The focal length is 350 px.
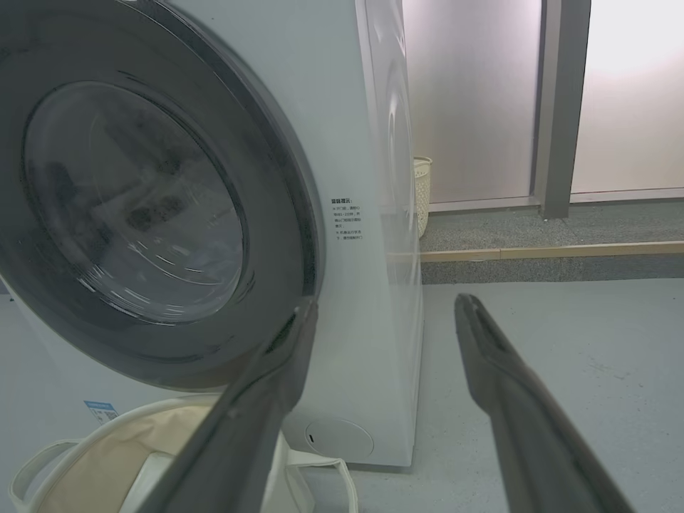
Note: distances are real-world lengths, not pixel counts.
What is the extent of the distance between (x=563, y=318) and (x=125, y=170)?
3.239 feet

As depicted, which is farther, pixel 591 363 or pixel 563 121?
pixel 563 121

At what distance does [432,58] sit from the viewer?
3.668 ft

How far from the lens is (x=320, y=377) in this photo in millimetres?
514

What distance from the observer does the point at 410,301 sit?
0.607m

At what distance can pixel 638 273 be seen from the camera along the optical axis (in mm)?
936

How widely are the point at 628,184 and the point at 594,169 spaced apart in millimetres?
142

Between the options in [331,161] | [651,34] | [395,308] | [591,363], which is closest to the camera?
[331,161]

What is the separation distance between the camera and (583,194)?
116.9 centimetres

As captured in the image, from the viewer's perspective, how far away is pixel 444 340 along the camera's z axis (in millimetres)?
874

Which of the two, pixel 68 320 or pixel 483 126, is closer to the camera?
pixel 68 320

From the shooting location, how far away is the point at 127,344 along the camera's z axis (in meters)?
0.530

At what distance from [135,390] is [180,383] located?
0.558 feet

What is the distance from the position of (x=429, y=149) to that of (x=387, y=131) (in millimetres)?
893

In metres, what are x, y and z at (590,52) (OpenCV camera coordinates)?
(0.754, -0.628, 0.970)

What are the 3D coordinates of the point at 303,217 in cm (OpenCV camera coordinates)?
(-3.8, -3.9, 36.5)

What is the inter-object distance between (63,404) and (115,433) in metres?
0.585

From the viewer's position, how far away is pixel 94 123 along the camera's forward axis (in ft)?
1.519

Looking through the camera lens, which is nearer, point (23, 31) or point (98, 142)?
point (23, 31)

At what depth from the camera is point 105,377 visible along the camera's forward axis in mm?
646

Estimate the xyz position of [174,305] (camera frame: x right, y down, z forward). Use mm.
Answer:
(-248, 74, 556)

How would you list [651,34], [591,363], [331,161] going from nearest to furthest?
1. [331,161]
2. [591,363]
3. [651,34]

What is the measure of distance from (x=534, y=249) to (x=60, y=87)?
1.078 metres
